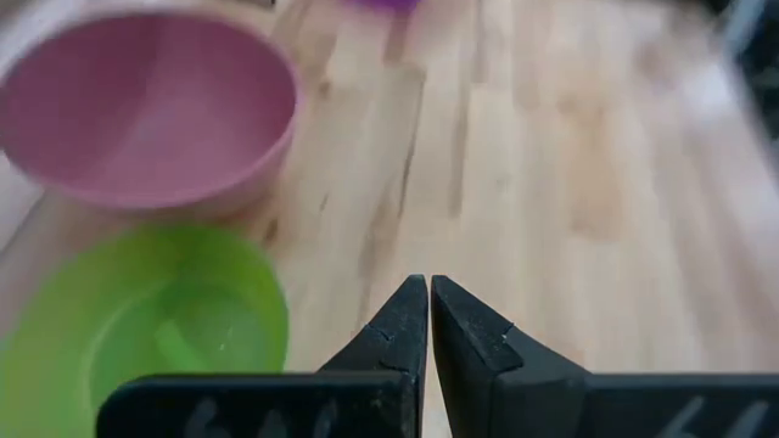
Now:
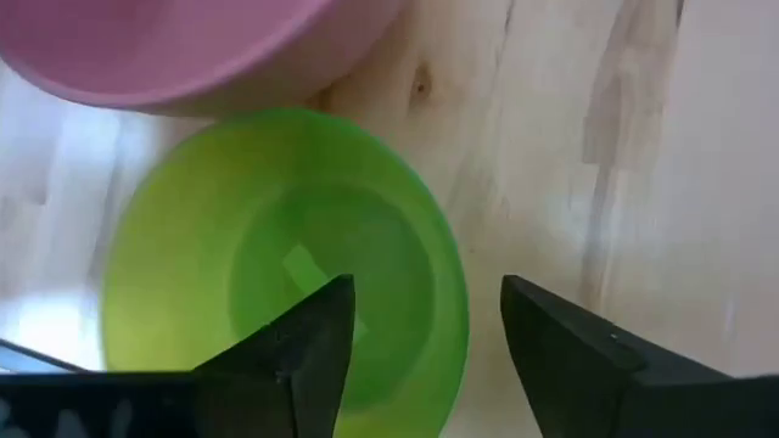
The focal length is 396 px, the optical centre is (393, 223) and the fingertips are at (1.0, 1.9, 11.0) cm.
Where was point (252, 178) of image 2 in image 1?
[149, 266]
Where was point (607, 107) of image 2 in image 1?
[369, 253]
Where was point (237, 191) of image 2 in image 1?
[134, 273]
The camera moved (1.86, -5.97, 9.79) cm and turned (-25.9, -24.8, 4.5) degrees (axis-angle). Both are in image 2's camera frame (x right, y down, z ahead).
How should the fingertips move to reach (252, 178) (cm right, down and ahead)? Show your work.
In image 1: (149, 266)
Lens distortion: small
Corrected for the turn = (149, 266) rotated by (25.9, 24.8, -4.5) degrees = (339, 97)
Disparity in x = 339 - 252 = 87 px
Pixels from centre = 339 - 393 = -54 px
Depth = (focal length * move right - pixels from centre * move ahead) / disparity = (396 * 1.86 - (-54) * 9.79) / 87 = (736.56 - (-528.66)) / 87 = 1265.22 / 87 = 14.5 cm
Right of the camera = (x - centre x) * depth / focal length = (252 - 393) * 14.5 / 396 = -5.2 cm
Down from the camera = (y - centre y) * depth / focal length = (178 - 223) * 14.5 / 396 = -1.6 cm
Offset = (right, down, depth) - fingertips = (-5.2, -1.6, 14.5) - (1.0, 1.9, 11.0) = (-6.2, -3.5, 3.5) cm
Would the fingertips close on that exact spot? no
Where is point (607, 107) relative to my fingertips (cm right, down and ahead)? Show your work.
In image 1: (369, 253)
Lens distortion: small
Corrected for the turn = (369, 253) rotated by (25.9, 24.8, -4.5) degrees = (551, 53)
Disparity in x = 551 - 607 = -56 px
Pixels from centre = 551 - 393 = 158 px
Depth = (focal length * move right - pixels from centre * move ahead) / disparity = (396 * 1.86 - 158 * 9.79) / (-56) = (736.56 - 1546.82) / (-56) = -810.26 / (-56) = 14.5 cm
Right of the camera: about 8.0 cm
Down from the camera: about -4.3 cm
Offset = (right, down, depth) - fingertips = (8.0, -4.3, 14.5) - (1.0, 1.9, 11.0) = (7.0, -6.2, 3.5) cm
Would the fingertips close on that exact spot? no
